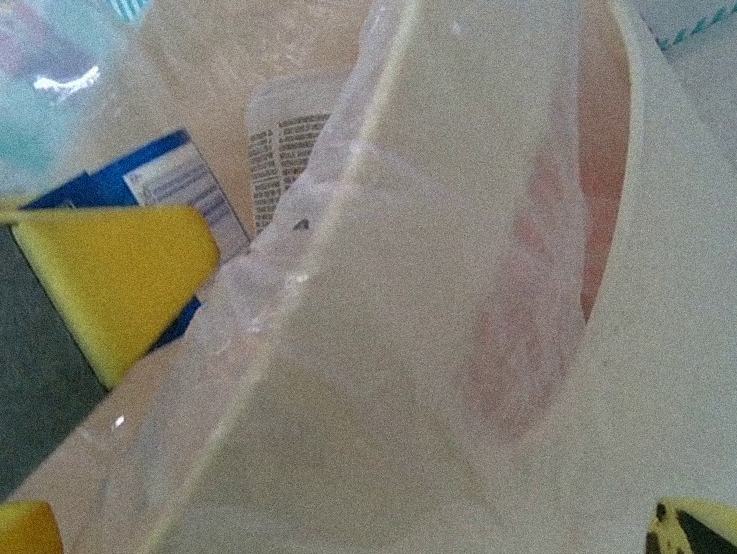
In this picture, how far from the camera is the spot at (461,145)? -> 10.3 cm.
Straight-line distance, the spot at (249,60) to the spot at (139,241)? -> 16.8 cm.
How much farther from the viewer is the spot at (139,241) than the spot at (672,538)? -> 2.9 cm.
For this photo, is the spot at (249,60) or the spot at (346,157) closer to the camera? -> The spot at (346,157).
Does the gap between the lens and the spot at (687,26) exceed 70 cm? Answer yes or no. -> No.
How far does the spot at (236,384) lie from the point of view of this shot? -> 7.8 cm.
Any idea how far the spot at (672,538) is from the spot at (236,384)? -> 6.8 cm.
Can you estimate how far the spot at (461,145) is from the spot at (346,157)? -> 2.5 cm.
